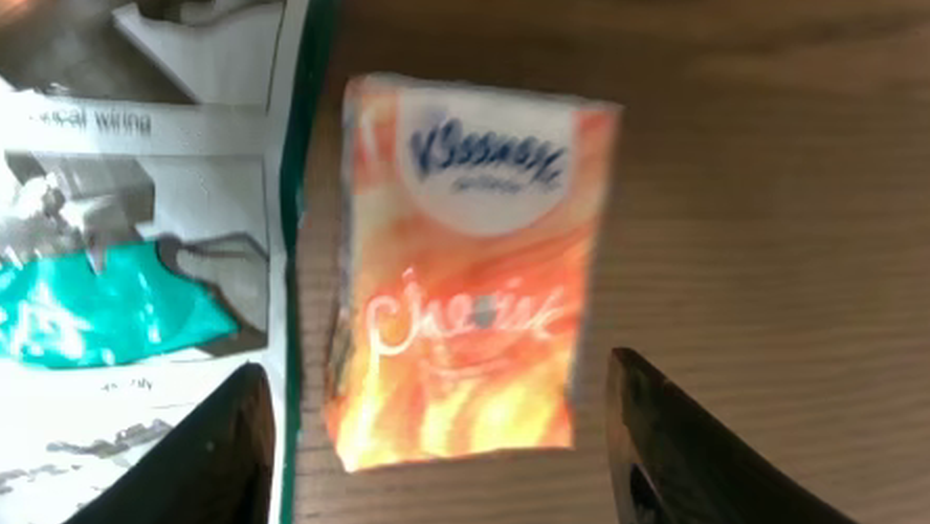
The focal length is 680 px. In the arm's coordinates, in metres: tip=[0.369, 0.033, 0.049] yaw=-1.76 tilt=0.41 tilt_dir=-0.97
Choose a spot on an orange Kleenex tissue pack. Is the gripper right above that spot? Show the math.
Orange Kleenex tissue pack: pixel (478, 162)
Going straight down, the gripper lands at: (374, 338)
Gap right in the picture: about 0.019 m
Gap up in the picture: about 0.031 m
Picture right, in the arm's axes = (cos(yaw), sin(yaw)) = (cos(-1.76), sin(-1.76)) = (-0.188, -0.982)
Picture up, in the arm's axes = (-sin(yaw), cos(yaw)) = (0.982, -0.188)
Move = gap right * picture right + gap up * picture up = 0.019 * (-0.188, -0.982) + 0.031 * (0.982, -0.188) = (0.027, -0.024) m
Goal = tip + move = (0.369, 0.033) + (0.027, -0.024) = (0.396, 0.009) m
Length of the move = sqrt(0.027^2 + (-0.024)^2) = 0.036 m
Lined up (within 0.02 m)? 0.036 >= 0.02, so no
